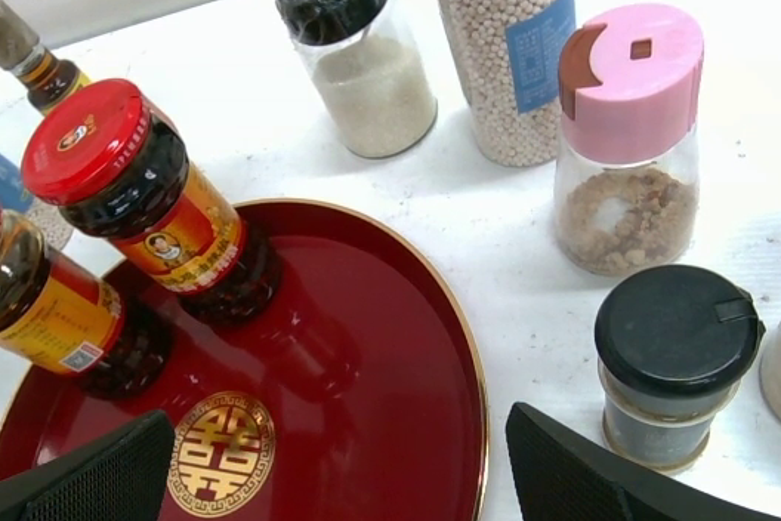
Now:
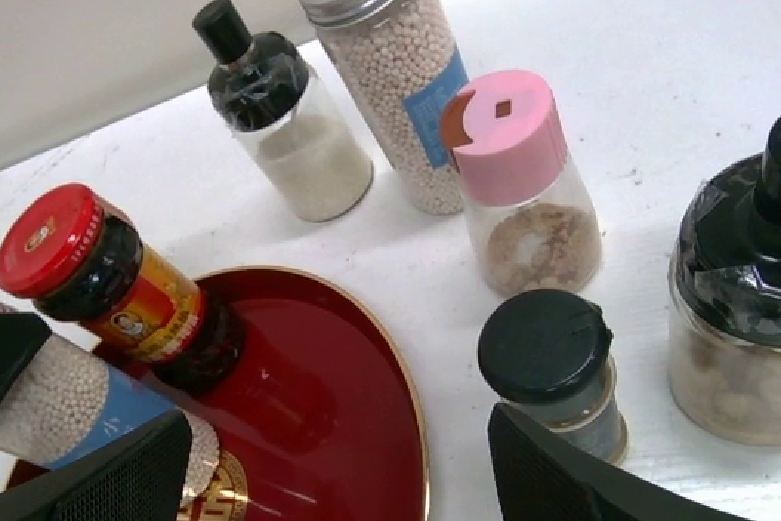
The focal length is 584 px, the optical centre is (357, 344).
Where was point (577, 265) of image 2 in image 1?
[669, 240]
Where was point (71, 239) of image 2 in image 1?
[114, 143]
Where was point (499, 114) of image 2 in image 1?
[635, 55]
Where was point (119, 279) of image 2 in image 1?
[160, 195]
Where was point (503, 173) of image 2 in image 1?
[629, 126]
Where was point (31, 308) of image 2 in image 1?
[41, 218]
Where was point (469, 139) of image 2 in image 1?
[597, 81]
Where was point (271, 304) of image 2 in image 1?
[313, 243]
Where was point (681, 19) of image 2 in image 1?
out of view
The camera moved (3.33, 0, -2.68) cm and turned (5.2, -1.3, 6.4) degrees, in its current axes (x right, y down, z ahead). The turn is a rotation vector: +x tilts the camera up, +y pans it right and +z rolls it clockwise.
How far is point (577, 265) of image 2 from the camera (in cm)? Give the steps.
Same point in image 1: (669, 240)
Lens distortion: small
With the camera's turn undone = (669, 240) rotated by (-5.2, 1.3, -6.4) degrees = (671, 258)
Shift in x = 671 - 577 = 94 px
Pixels from centre = 671 - 357 = 314 px
Depth = (focal length × move right - pixels from centre × move ahead) / shift = (584 × 3.33 - 314 × (-2.68)) / 94 = (1944.72 - (-841.52)) / 94 = 2786.24 / 94 = 29.6 cm
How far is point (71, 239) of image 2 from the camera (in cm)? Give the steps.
Same point in image 1: (114, 143)
Lens distortion: small
With the camera's turn undone = (114, 143) rotated by (-5.2, 1.3, -6.4) degrees = (118, 228)
Shift in x = 118 - 71 = 47 px
Pixels from centre = 118 - 357 = -239 px
Depth = (focal length × move right - pixels from centre × move ahead) / shift = (584 × 3.33 - (-239) × (-2.68)) / 47 = (1944.72 - 640.52) / 47 = 1304.2 / 47 = 27.7 cm
